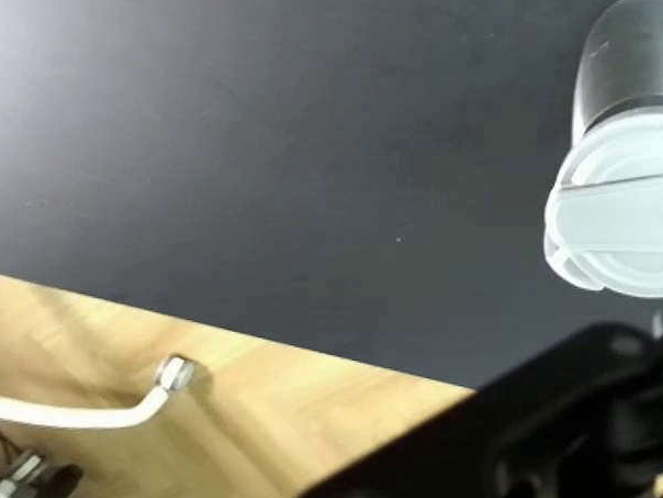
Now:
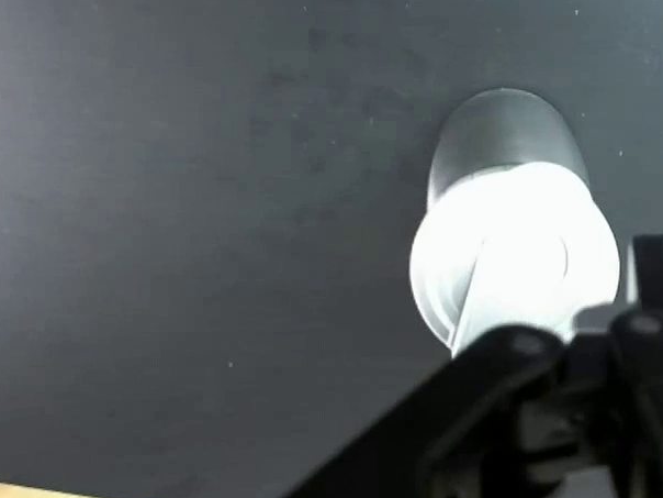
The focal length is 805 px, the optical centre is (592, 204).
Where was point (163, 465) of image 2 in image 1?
[344, 323]
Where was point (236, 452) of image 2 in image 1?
[406, 317]
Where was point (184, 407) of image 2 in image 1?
[361, 275]
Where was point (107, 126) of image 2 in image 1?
[286, 18]
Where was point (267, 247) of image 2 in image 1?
[430, 136]
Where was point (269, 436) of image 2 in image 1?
[434, 305]
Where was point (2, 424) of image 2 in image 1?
[213, 279]
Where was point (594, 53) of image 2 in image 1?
out of view
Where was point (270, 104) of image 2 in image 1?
out of view
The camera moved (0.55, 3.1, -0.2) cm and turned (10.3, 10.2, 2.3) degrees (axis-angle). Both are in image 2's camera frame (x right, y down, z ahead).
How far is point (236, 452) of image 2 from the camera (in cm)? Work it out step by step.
In image 1: (406, 317)
Lens distortion: small
With the camera's turn undone = (406, 317) rotated by (-10.3, -10.2, -2.3) degrees = (242, 494)
Disparity in y = 494 - 452 = 42 px
Pixels from centre = 494 - 204 = 290 px
Depth = (focal length * move down - pixels from centre * move ahead) / disparity = (805 * 3.1 - 290 * (-0.2)) / 42 = (2495.5 - (-58)) / 42 = 2553.5 / 42 = 60.8 cm
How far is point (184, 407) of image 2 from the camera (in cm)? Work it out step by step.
In image 1: (361, 275)
Lens distortion: small
With the camera's turn undone = (361, 275) rotated by (-10.3, -10.2, -2.3) degrees = (190, 450)
Disparity in y = 450 - 407 = 43 px
Pixels from centre = 450 - 204 = 246 px
Depth = (focal length * move down - pixels from centre * move ahead) / disparity = (805 * 3.1 - 246 * (-0.2)) / 43 = (2495.5 - (-49.2)) / 43 = 2544.7 / 43 = 59.2 cm
